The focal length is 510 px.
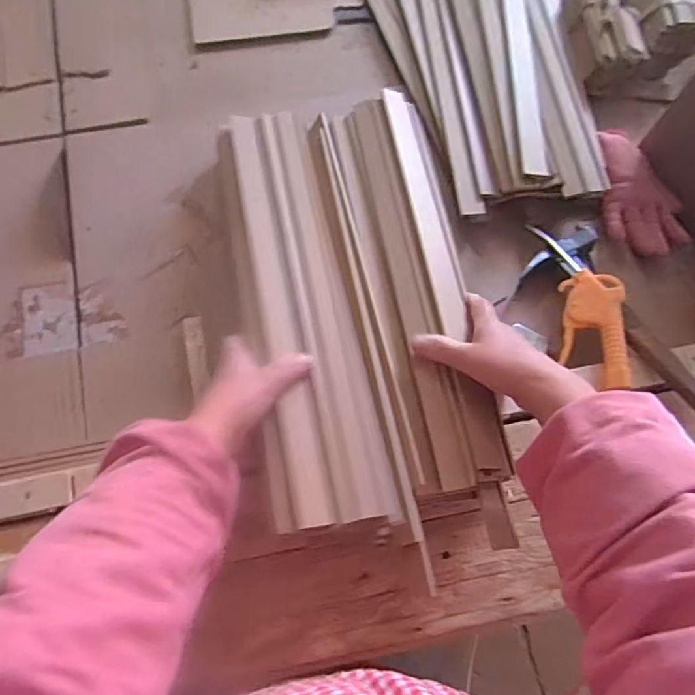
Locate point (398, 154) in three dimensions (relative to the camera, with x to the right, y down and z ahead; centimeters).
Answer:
(5.4, -21.0, 59.1)

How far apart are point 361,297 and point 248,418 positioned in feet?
0.584

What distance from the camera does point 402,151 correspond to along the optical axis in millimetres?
597

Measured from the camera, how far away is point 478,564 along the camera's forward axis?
464 mm

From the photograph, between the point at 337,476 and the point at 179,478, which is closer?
the point at 179,478

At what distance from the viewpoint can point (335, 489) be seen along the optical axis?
417 mm

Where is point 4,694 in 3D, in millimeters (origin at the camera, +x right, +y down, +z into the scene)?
(-155, 157, 211)

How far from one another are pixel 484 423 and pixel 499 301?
19.7cm

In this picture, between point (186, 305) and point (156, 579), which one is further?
point (186, 305)

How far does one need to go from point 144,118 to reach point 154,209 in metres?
0.149

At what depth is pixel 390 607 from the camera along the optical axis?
0.443 m

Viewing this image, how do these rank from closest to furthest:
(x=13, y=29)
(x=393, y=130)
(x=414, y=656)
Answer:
(x=393, y=130), (x=13, y=29), (x=414, y=656)

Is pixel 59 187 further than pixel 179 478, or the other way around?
pixel 59 187

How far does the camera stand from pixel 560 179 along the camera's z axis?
607 mm

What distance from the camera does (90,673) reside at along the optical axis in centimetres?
23.3

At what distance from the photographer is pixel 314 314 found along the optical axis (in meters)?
0.494

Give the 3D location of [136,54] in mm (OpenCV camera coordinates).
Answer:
(-283, -386, 704)

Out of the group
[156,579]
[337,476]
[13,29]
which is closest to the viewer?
[156,579]

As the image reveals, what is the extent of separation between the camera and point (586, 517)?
0.337m

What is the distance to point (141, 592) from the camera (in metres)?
0.284

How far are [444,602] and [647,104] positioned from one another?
687 mm

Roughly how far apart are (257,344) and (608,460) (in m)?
0.299

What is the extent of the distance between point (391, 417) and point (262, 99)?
1.562ft
